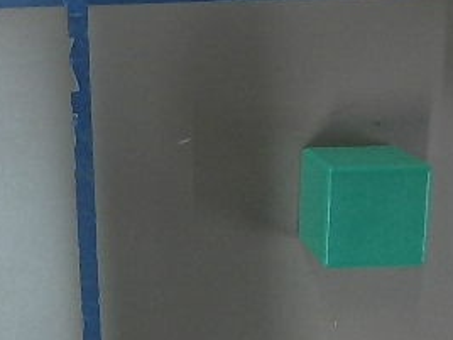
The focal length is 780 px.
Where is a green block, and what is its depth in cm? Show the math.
Location: (365, 197)
Endpoints: (300, 206), (428, 206)
Size in the image = 428 - 300 = 128 px
Actual size ~ 6.3 cm
Distance = focal length * actual size / size in the image = 780 * 6.3 / 128 = 38.4 cm
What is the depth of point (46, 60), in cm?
39.0
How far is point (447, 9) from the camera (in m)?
0.391
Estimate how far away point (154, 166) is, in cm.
40.7
